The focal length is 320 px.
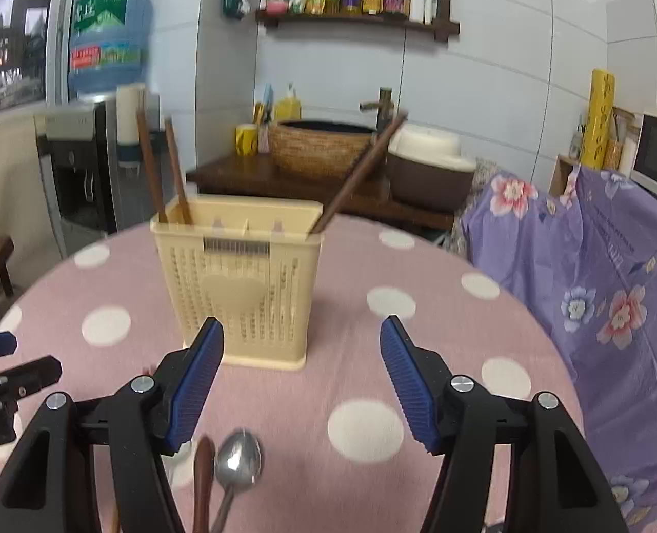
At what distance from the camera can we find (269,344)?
301 millimetres

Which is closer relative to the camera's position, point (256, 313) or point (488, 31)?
point (256, 313)

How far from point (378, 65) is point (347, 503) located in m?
1.24

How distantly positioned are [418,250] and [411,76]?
0.80 metres

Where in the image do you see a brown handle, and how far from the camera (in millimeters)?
(202,490), 186 millimeters

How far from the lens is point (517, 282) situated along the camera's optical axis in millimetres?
702

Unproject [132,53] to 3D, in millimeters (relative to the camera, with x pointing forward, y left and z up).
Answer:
(665, 597, 654)

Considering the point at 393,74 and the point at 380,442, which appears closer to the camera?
the point at 380,442

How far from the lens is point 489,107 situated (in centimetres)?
97.3

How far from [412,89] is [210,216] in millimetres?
1041

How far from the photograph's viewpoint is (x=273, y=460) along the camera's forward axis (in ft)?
0.75

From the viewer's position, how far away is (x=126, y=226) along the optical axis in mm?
882

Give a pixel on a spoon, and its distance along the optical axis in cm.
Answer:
[240, 462], 20.7 cm

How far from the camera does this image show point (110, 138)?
690 mm

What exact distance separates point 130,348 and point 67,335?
3.84 inches

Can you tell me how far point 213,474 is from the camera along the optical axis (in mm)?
205

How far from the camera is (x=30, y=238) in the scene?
0.73 m

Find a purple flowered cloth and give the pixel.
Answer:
(609, 295)

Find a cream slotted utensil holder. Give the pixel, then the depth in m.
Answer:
[240, 290], 0.260 m

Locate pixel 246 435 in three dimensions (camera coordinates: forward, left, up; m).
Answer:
(0.227, 0.064, -0.141)

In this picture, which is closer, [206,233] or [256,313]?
[206,233]
